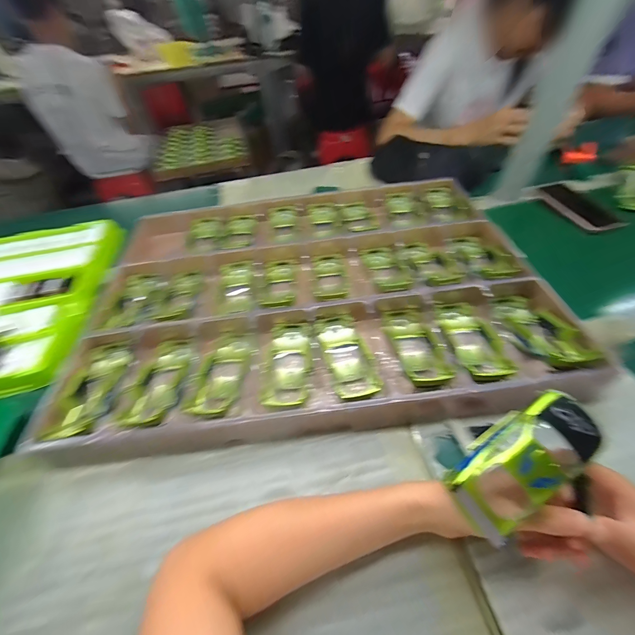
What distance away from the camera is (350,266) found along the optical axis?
0.47 meters

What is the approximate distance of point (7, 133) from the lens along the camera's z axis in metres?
1.78

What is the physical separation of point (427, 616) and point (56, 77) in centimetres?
198.9

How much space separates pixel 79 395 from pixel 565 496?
52.2 centimetres

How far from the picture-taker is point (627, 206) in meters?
0.59

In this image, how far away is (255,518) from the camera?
23.8 cm

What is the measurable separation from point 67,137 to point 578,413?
81.93 inches

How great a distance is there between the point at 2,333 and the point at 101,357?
19.3cm

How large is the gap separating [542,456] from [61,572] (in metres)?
0.44

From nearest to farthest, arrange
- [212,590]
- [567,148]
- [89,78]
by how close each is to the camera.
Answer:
1. [212,590]
2. [567,148]
3. [89,78]

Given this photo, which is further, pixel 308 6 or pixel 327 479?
pixel 308 6

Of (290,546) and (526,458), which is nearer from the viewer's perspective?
(526,458)

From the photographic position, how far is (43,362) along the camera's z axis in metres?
0.41

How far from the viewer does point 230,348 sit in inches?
15.93

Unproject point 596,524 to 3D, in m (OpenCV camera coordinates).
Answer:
(0.193, 0.143, 0.194)

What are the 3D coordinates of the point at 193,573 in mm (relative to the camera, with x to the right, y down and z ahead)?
(-90, 186, 204)

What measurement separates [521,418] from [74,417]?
1.582 feet

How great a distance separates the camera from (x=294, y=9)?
5.581ft

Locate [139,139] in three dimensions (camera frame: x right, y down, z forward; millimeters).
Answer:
(-944, -944, 1483)

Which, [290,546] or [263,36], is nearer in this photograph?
[290,546]

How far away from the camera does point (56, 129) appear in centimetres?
134.8

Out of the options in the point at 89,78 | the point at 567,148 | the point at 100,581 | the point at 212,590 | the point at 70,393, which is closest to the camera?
the point at 212,590

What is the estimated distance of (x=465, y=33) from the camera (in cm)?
69.7
